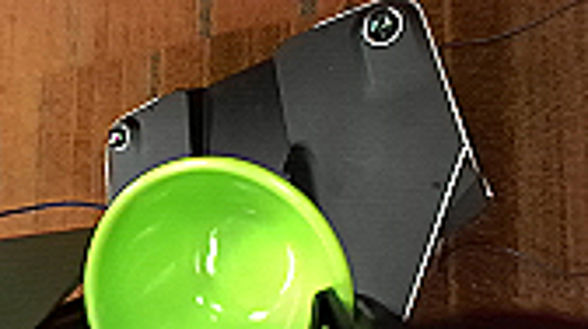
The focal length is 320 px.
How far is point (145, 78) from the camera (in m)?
0.98
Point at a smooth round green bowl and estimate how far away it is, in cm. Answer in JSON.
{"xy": [215, 253], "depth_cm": 17.0}
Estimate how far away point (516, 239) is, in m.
0.60
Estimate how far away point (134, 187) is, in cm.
15.9
